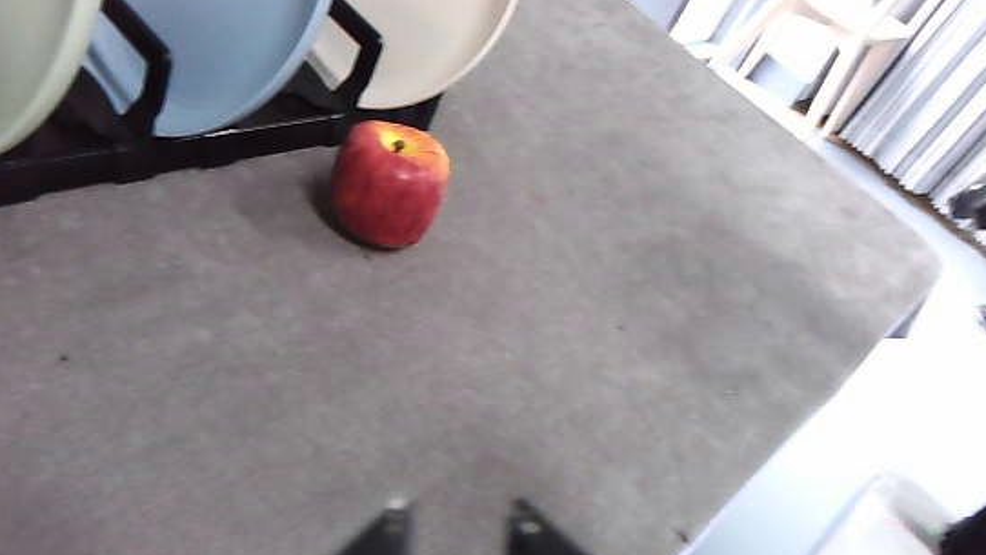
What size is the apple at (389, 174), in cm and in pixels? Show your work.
True size ≈ 7.4 cm
Edges: (369, 242), (405, 125)
Apparent size = √((405 - 369)² + (242 - 125)²) = 122 px
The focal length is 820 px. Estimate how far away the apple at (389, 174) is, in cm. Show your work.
Depth = focal length × true size / apparent size = 820 × 7.4 / 122 = 49.7 cm
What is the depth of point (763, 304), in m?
0.682
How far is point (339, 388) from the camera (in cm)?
43.8
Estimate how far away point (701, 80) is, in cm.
96.1
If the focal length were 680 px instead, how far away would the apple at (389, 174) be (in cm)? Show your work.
Depth = focal length × true size / apparent size = 680 × 7.4 / 122 = 41.2 cm
